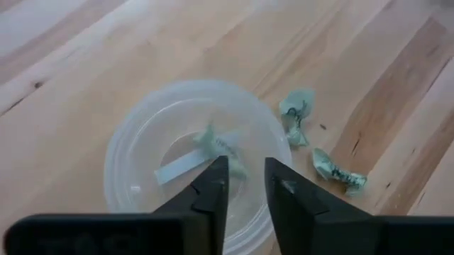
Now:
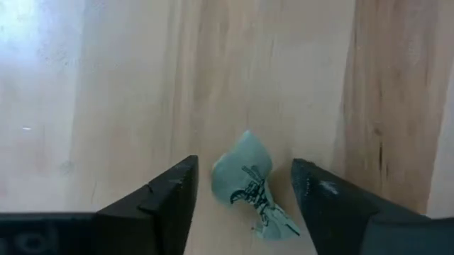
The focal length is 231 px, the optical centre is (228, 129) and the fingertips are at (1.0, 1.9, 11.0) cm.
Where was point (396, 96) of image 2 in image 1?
[375, 125]
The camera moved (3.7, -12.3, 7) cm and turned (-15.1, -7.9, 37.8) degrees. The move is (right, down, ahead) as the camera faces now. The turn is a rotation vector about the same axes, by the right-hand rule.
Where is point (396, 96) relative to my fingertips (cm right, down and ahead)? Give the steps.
Match in image 1: (375, 125)
Lens distortion: small
Without the rotation = (375, 125) rotated by (15.1, 7.9, -37.8) degrees = (377, -60)
Disparity in y = -60 − 96 = -156 px
Pixels from centre = -60 − 129 = -189 px
Depth = (focal length × move down − pixels from centre × move ahead) ÷ disparity = (231 × (-12.3) − (-189) × 7) ÷ (-156) = (-2841.3 − (-1323)) ÷ (-156) = -1518.3 ÷ (-156) = 9.7 cm
Right of the camera = (x − centre x) × depth ÷ focal length = (396 − 228) × 9.7 ÷ 231 = 7.1 cm
Down from the camera = (y − centre y) × depth ÷ focal length = (96 − 129) × 9.7 ÷ 231 = -1.4 cm
Offset = (right, down, depth) − fingertips = (7.1, -1.4, 9.7) − (1.0, 1.9, 11.0) = (6.1, -3.3, -1.3) cm
Is that point where the fingertips would close? no
